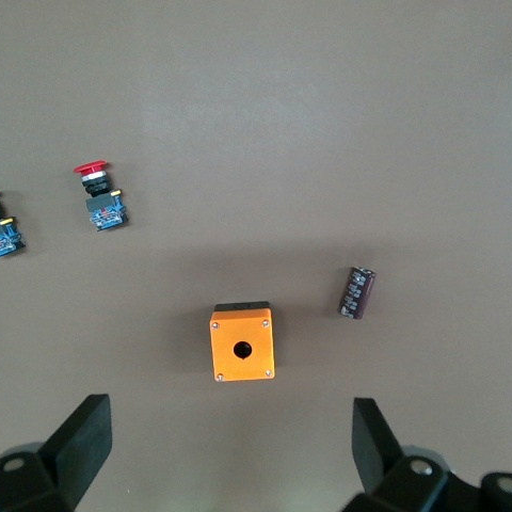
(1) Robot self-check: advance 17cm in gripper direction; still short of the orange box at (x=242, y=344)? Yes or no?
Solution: Yes
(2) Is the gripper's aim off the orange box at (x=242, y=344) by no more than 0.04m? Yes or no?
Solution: No
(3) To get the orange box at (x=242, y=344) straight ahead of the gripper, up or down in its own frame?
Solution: Down
